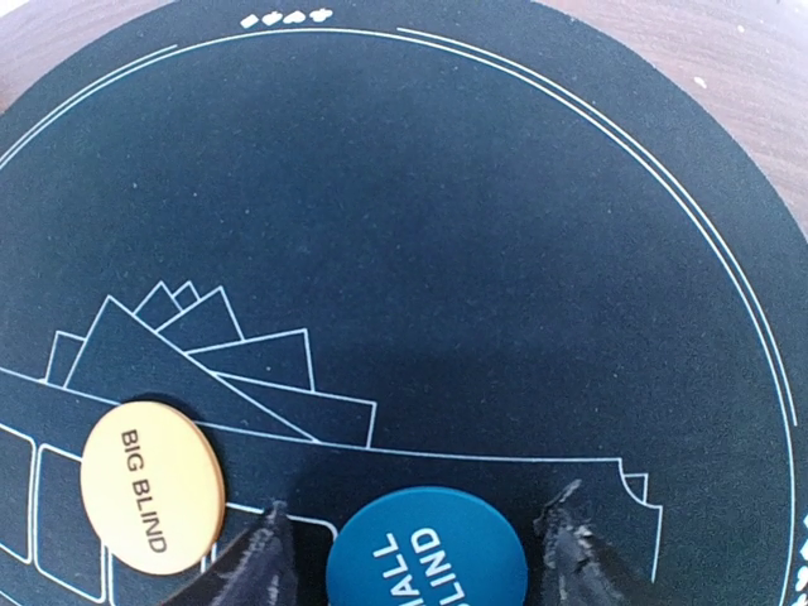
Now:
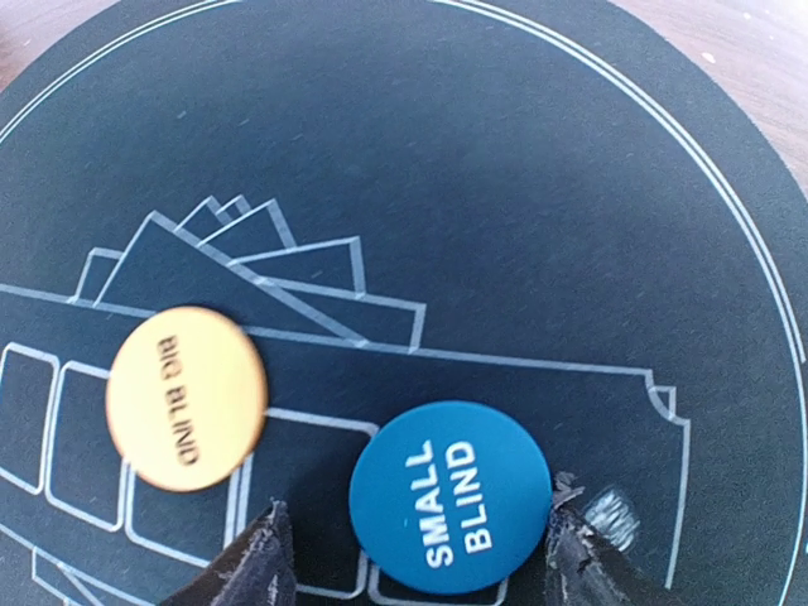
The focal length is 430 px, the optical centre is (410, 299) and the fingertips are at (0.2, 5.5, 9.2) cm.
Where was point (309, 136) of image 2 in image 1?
[259, 211]
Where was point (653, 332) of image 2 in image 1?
[627, 416]
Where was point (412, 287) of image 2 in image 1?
[365, 382]
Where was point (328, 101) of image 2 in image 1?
[279, 168]
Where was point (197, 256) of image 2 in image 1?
[154, 345]
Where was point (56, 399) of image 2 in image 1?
[36, 478]
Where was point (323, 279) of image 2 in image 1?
[277, 373]
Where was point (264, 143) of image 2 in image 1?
[214, 218]
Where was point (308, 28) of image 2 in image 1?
[261, 80]
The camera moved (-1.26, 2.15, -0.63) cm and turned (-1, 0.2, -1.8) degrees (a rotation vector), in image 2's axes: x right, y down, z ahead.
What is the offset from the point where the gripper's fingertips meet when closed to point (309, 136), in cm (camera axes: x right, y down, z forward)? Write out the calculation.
Match in image 1: (259, 211)
Lens distortion: too large to triangulate
Estimated depth ≈ 12.6 cm
Right of the camera ≈ -3.2 cm
Down from the camera ≈ -5.1 cm
From the fingertips = (right, down, depth) − fingertips = (-3.2, -5.1, 12.6) − (0.2, 5.5, 9.2) = (-3.4, -10.6, 3.4) cm
Between the fingers? no
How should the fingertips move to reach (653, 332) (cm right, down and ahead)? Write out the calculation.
Match in image 1: (627, 416)
Lens distortion: too large to triangulate
Estimated depth ≈ 10.8 cm
Right of the camera ≈ 6.9 cm
Down from the camera ≈ 0.9 cm
From the fingertips = (right, down, depth) − fingertips = (6.9, 0.9, 10.8) − (0.2, 5.5, 9.2) = (6.7, -4.6, 1.6) cm
Between the fingers? no
